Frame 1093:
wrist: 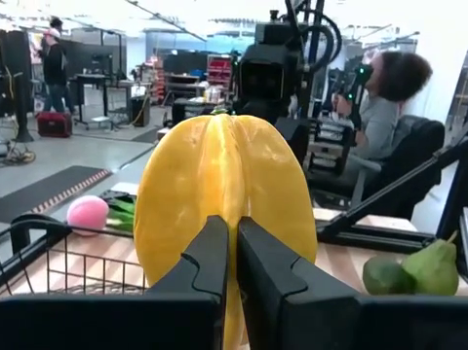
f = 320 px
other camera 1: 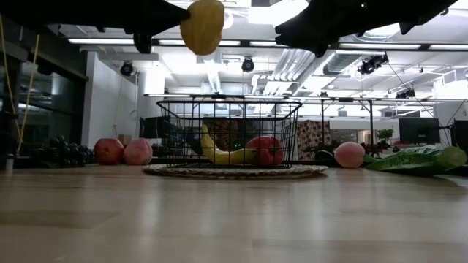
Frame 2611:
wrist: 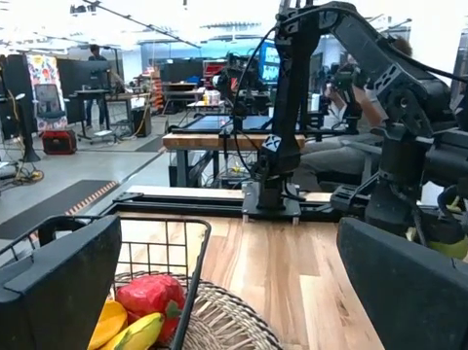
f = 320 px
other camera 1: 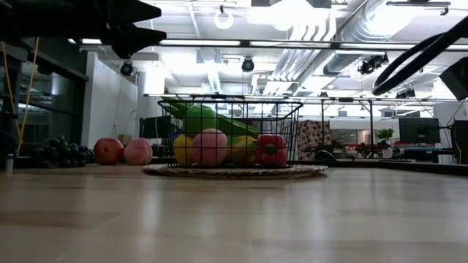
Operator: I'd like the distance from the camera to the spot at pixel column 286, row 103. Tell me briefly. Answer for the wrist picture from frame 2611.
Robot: 622 mm, roughly.
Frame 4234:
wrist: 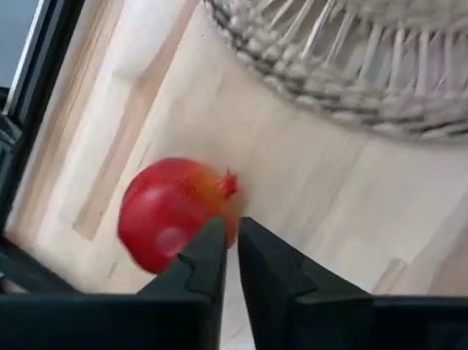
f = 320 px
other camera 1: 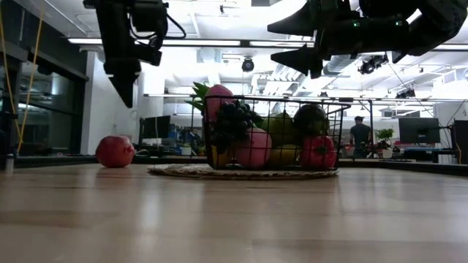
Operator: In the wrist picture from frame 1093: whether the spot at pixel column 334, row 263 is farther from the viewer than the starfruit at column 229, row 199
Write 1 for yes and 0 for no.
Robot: 1
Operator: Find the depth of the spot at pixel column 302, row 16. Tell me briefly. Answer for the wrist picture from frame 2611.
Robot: Around 556 mm.
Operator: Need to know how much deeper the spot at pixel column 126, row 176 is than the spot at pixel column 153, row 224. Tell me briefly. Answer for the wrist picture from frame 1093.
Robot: Depth difference is 3191 mm.
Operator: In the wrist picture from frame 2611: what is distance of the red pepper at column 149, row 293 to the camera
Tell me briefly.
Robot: Its depth is about 353 mm.
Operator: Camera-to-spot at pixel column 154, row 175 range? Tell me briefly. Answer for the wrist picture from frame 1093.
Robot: Roughly 124 mm.
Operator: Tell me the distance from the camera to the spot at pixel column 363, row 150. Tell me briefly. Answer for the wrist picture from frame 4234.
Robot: Maybe 222 mm.
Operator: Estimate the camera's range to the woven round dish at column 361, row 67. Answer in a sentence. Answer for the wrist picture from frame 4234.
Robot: The camera is 213 mm from the woven round dish at column 361, row 67.
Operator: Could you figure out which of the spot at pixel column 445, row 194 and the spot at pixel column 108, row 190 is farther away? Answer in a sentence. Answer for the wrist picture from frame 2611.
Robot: The spot at pixel column 108, row 190 is the farther one.
